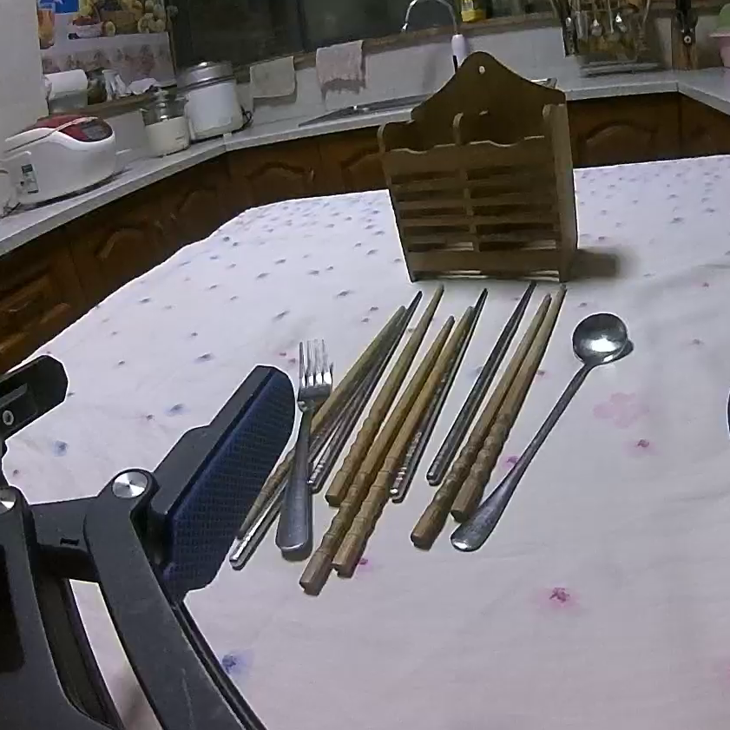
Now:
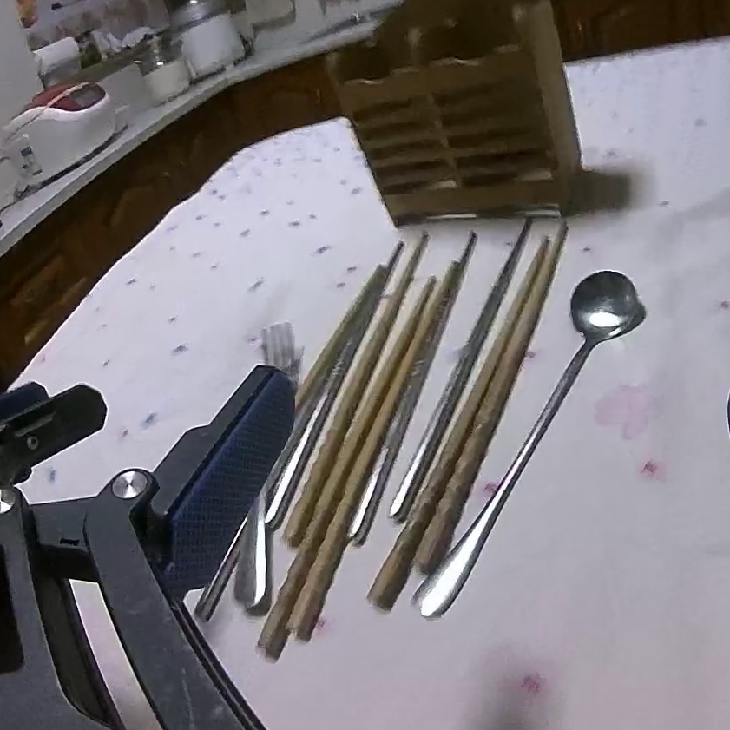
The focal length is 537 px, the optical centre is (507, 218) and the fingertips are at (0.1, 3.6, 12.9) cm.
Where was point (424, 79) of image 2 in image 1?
[460, 155]
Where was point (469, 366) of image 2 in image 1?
[488, 379]
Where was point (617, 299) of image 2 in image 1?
[613, 332]
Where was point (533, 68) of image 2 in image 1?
[551, 156]
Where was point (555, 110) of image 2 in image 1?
[563, 195]
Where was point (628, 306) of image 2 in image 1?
[621, 337]
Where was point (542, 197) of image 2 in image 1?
[545, 264]
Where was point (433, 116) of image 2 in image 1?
[463, 187]
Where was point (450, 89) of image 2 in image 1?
[482, 166]
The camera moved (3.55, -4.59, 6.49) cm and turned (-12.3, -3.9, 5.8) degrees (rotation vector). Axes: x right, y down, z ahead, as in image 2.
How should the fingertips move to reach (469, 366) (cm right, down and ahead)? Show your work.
Match in image 1: (488, 379)
Lens distortion: small
Without the rotation = (488, 379) rotated by (12.3, 3.9, -5.8) degrees = (535, 259)
Shift in y = 259 - 366 = -107 px
Pixels from centre = 259 - 218 = 41 px
Depth = (focal length × move down - pixels from centre × move ahead) / shift = (537 × (-4.59) - 41 × 6.49) / (-107) = (-2464.83 - 266.09) / (-107) = -2730.92 / (-107) = 25.5 cm
Right of the camera ≈ -1.9 cm
Down from the camera ≈ 7.2 cm
Offset = (right, down, depth) - fingertips = (-1.9, 7.2, 25.5) - (0.1, 3.6, 12.9) = (-2.0, 3.6, 12.6) cm
Would closing now pinch that exact spot? no
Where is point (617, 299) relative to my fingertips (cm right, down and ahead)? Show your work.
Match in image 1: (613, 332)
Lens distortion: small
Without the rotation = (613, 332) rotated by (12.3, 3.9, -5.8) degrees = (654, 203)
Shift in y = 203 - 299 = -96 px
Pixels from centre = 203 - 218 = -15 px
Depth = (focal length × move down - pixels from centre × move ahead) / shift = (537 × (-4.59) - (-15) × 6.49) / (-96) = (-2464.83 - (-97.35)) / (-96) = -2367.48 / (-96) = 24.7 cm
Right of the camera ≈ 5.2 cm
Down from the camera ≈ 3.8 cm
Offset = (right, down, depth) - fingertips = (5.2, 3.8, 24.7) - (0.1, 3.6, 12.9) = (5.1, 0.2, 11.8) cm
Would closing now pinch that exact spot? no
